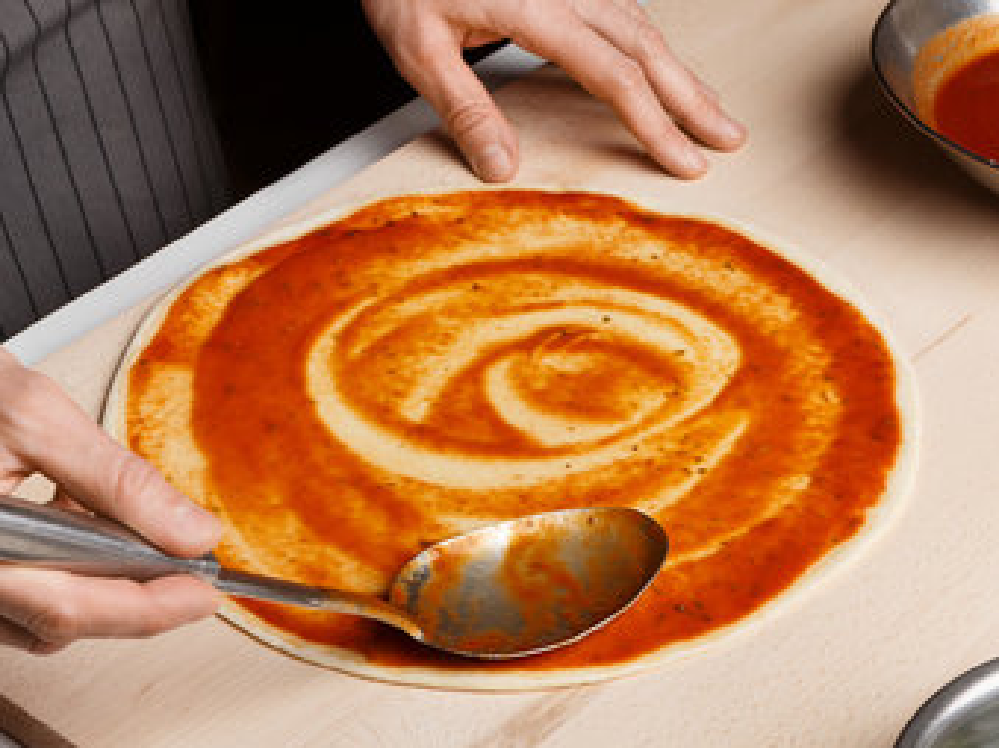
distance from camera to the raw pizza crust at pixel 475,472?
about 98.5 cm
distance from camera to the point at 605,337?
about 104.5 cm
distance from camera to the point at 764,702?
about 89.7 cm
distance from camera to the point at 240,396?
about 101.8 cm
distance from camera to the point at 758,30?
about 124.9 cm
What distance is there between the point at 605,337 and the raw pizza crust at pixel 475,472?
about 9.5 cm
